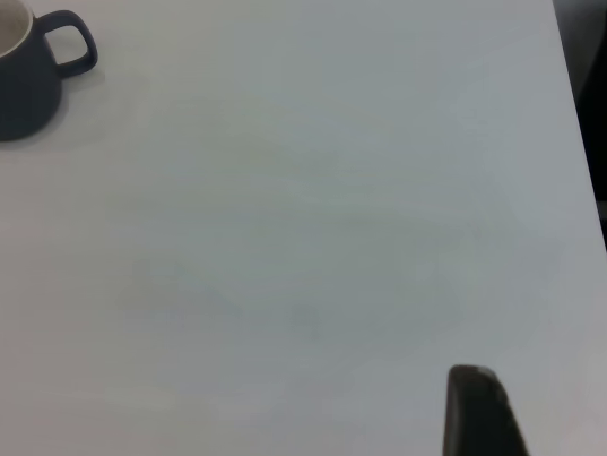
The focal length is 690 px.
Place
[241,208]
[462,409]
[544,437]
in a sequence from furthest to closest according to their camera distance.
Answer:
[241,208], [544,437], [462,409]

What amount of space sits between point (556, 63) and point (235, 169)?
326mm

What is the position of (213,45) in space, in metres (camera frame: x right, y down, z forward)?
(-0.082, -0.166, 0.629)

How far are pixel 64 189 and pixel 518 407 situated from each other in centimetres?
37.3

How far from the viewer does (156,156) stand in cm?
56.2

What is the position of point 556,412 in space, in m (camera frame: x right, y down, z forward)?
(0.175, 0.128, 0.477)

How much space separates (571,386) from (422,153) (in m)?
0.219

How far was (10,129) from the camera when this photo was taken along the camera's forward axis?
0.547m

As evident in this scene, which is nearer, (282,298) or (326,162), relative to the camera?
(282,298)

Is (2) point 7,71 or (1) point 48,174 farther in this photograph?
(1) point 48,174

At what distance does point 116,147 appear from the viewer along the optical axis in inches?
22.21

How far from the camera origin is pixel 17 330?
0.480 meters

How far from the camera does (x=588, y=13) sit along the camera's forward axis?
79.1 centimetres

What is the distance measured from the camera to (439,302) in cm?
51.3

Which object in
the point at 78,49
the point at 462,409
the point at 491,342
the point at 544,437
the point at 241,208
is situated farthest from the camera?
the point at 78,49

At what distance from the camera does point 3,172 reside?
1.786 feet

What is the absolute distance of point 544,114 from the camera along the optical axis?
616 mm

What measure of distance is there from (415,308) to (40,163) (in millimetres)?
314

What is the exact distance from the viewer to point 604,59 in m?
0.803

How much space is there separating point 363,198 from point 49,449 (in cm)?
28.9

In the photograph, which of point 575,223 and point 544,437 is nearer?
point 544,437

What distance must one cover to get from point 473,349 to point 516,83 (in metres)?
0.270

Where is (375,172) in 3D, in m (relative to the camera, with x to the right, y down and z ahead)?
(0.060, -0.046, 0.570)
